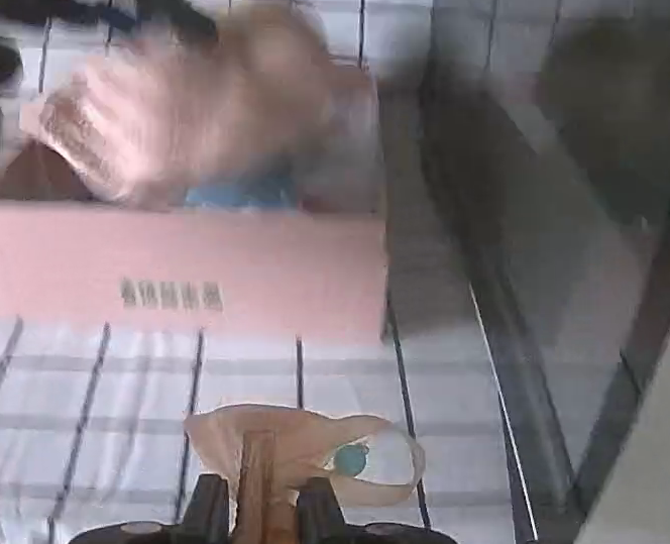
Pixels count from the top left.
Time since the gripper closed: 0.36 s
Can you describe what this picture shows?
A gripper holds a brown object above a beige item on a white checked surface, with an open pink box holding blurry items behind it.
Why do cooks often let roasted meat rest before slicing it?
Resting helps the meat keep more of its juices when it is cut.
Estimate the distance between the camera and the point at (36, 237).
Around 13.0 inches
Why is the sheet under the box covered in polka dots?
It isn't; it has a grid of dark lines.
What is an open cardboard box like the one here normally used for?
Storing or carrying things
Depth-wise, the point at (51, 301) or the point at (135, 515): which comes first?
The point at (135, 515)
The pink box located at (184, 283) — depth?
Around 13.4 inches
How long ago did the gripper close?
0.36 seconds
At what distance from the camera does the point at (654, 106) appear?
Around 6.4 inches
